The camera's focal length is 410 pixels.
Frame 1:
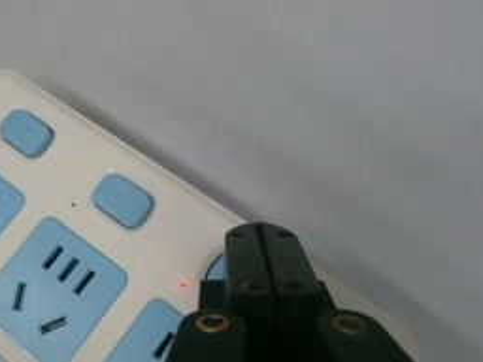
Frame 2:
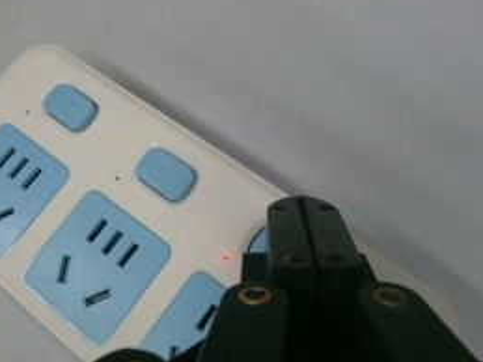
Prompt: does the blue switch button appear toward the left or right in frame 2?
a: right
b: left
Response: b

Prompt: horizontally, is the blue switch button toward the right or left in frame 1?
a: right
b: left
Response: b

